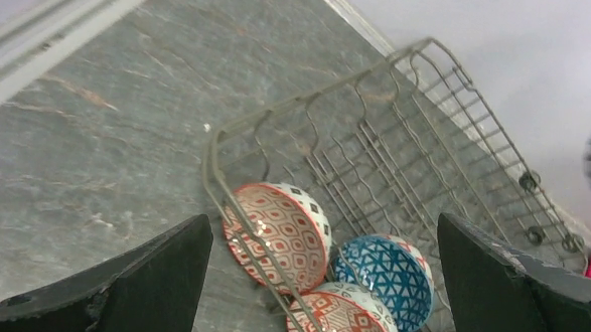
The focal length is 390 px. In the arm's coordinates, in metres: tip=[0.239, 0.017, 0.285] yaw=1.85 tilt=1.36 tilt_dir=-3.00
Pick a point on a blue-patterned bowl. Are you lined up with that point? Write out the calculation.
Blue-patterned bowl: at (393, 269)
Spot straight below the gripper: (164, 303)
Gap right in the image ≈ 0.207 m
Gap up in the image ≈ 0.037 m
Image right, in the arm's axes = (cos(yaw), sin(yaw)) = (cos(1.85), sin(1.85)) = (-0.276, 0.961)
Image up, in the arm's axes = (-sin(yaw), cos(yaw)) = (-0.961, -0.276)
Move = gap right · image right + gap up · image up = 0.207 · (-0.276, 0.961) + 0.037 · (-0.961, -0.276) = (-0.093, 0.189) m
New position = tip + move = (0.239, 0.017) + (-0.093, 0.189) = (0.146, 0.206) m
Distance to move = √((-0.093)² + 0.189²) = 0.211 m
Lined up (within 0.02 m)? 0.211 ≥ 0.02, so no
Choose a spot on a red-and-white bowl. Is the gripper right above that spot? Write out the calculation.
Red-and-white bowl: at (280, 218)
Spot straight below the gripper: (164, 303)
Gap right in the image ≈ 0.078 m
Gap up in the image ≈ 0.073 m
Image right, in the arm's axes = (cos(yaw), sin(yaw)) = (cos(1.85), sin(1.85)) = (-0.276, 0.961)
Image up, in the arm's axes = (-sin(yaw), cos(yaw)) = (-0.961, -0.276)
Move = gap right · image right + gap up · image up = 0.078 · (-0.276, 0.961) + 0.073 · (-0.961, -0.276) = (-0.092, 0.055) m
New position = tip + move = (0.239, 0.017) + (-0.092, 0.055) = (0.147, 0.072) m
Distance to move = √((-0.092)² + 0.055²) = 0.107 m
Lined up (within 0.02 m)? 0.107 ≥ 0.02, so no
